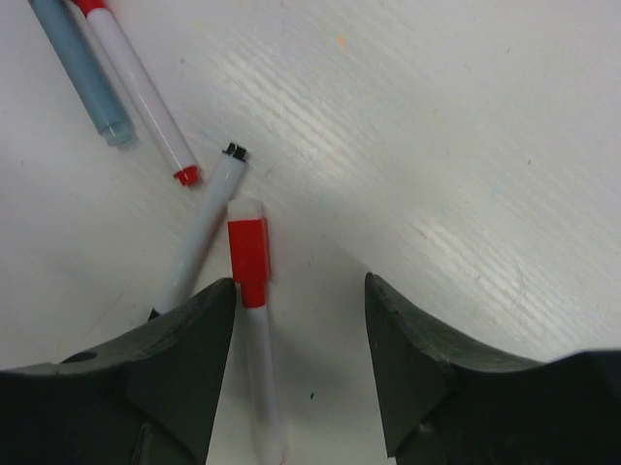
How far does the camera sit from the red cap at pixel (246, 232)?
About 0.142 metres.
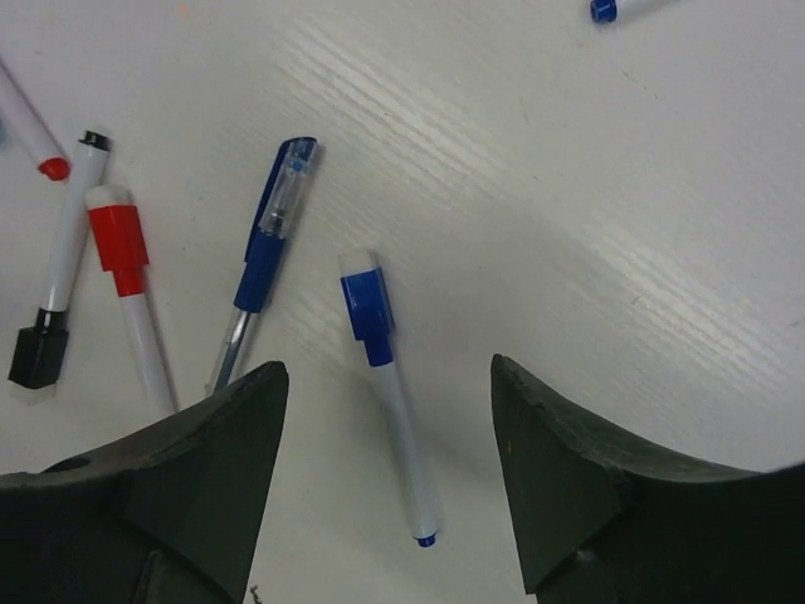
How far does the camera sit from the black cap at pixel (40, 349)?
About 0.194 metres.
